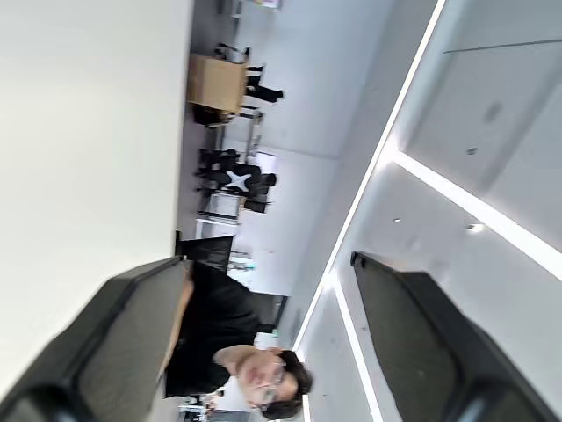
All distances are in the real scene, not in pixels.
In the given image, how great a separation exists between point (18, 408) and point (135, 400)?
3.0 centimetres

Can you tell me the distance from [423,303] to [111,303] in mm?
74

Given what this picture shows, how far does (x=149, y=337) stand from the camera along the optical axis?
7.7 cm

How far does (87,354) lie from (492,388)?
7.7cm

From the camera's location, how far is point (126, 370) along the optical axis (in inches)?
2.49

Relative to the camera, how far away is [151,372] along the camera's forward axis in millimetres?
78

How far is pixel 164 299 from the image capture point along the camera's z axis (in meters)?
0.088

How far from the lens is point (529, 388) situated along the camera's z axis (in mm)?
56

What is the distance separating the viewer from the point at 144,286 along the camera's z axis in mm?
72

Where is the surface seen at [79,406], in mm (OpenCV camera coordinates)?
(-35, 31, 46)

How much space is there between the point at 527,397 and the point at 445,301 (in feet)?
0.080

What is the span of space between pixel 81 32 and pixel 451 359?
294 mm

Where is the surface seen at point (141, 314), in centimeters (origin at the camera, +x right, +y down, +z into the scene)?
(-3.7, 2.3, 7.1)

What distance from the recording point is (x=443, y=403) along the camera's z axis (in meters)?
0.057

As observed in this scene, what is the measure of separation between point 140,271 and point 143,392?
0.033m

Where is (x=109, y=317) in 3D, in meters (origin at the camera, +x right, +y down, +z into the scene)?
(-0.036, 0.019, 0.056)

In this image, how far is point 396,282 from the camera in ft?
0.248

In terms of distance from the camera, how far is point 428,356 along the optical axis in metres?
0.062
